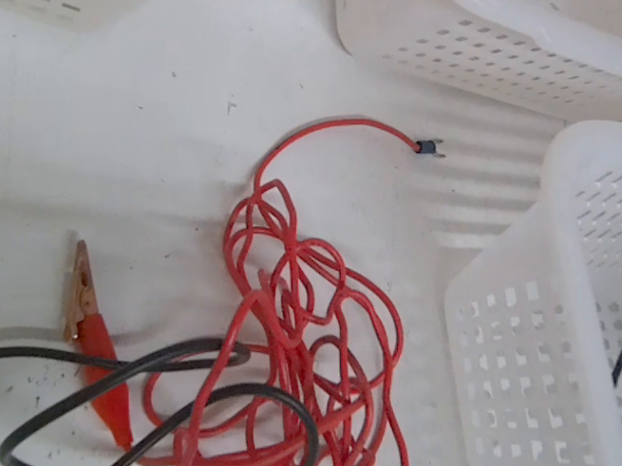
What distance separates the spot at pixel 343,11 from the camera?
307 mm
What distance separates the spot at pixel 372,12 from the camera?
281 mm
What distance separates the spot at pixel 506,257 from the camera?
262 mm
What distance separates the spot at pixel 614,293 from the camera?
374 mm
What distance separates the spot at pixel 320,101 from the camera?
309 mm
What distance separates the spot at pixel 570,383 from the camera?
213 mm
